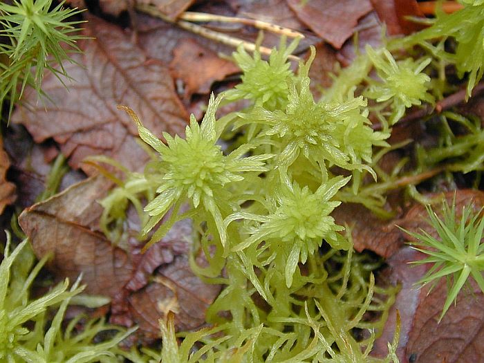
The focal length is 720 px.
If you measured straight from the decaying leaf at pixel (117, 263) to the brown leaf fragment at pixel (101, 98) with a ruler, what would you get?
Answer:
About 27 mm.
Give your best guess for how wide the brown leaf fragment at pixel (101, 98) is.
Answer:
About 26 mm.
